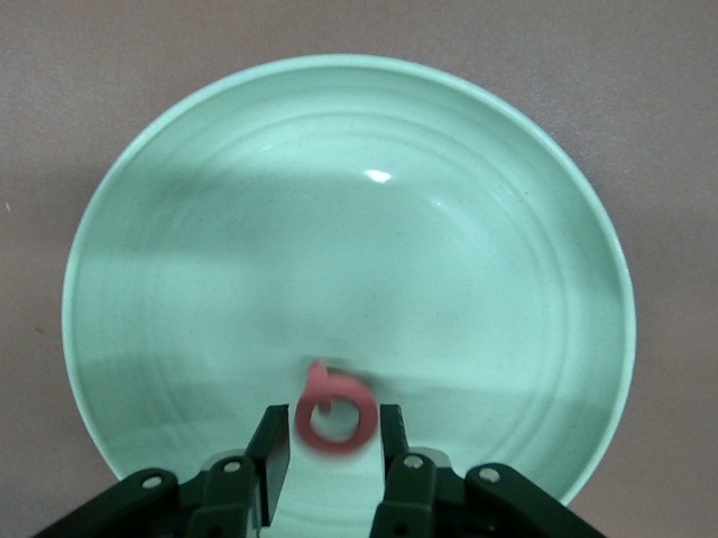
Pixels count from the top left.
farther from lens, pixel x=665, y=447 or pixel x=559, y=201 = pixel x=665, y=447
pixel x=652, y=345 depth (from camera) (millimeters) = 167
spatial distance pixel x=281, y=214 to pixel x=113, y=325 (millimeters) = 78
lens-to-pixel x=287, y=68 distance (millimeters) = 133
